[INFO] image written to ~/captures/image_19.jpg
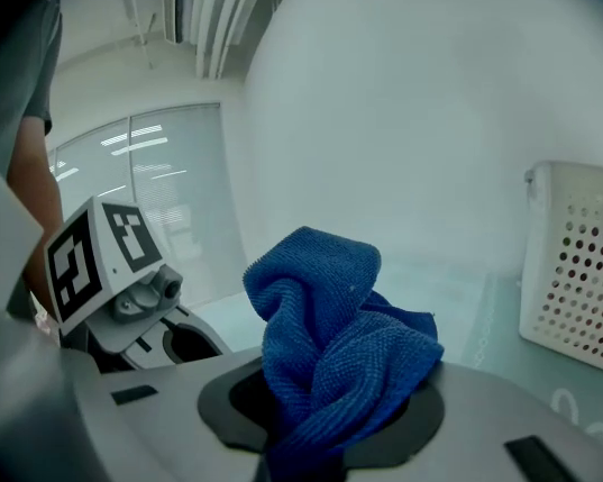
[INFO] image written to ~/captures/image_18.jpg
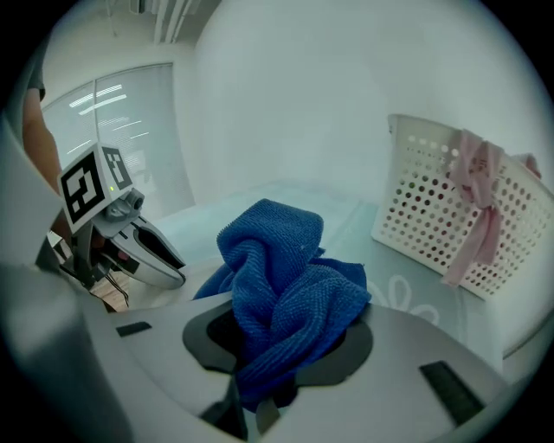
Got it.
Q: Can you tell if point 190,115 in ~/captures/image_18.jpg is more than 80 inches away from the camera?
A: No
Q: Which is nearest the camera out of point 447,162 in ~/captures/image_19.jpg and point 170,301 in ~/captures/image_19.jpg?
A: Of point 447,162 in ~/captures/image_19.jpg and point 170,301 in ~/captures/image_19.jpg, nearest the camera position is point 170,301 in ~/captures/image_19.jpg.
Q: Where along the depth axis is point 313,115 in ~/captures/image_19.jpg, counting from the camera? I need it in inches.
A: The distance between the lens and point 313,115 in ~/captures/image_19.jpg is 28.3 inches.
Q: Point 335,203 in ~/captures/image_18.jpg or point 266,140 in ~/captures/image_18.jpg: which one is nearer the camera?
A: Between point 335,203 in ~/captures/image_18.jpg and point 266,140 in ~/captures/image_18.jpg, the one more in the foreground is point 335,203 in ~/captures/image_18.jpg.
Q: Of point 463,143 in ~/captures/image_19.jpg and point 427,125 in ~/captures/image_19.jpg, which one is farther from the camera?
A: Seen from the camera, of point 427,125 in ~/captures/image_19.jpg and point 463,143 in ~/captures/image_19.jpg the further one is point 427,125 in ~/captures/image_19.jpg.
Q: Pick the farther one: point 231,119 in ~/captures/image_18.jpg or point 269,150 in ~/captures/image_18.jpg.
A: Between point 269,150 in ~/captures/image_18.jpg and point 231,119 in ~/captures/image_18.jpg, the one that lies farther from the camera is point 231,119 in ~/captures/image_18.jpg.
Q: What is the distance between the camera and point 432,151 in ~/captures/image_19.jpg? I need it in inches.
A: The distance between the lens and point 432,151 in ~/captures/image_19.jpg is 13.5 inches.
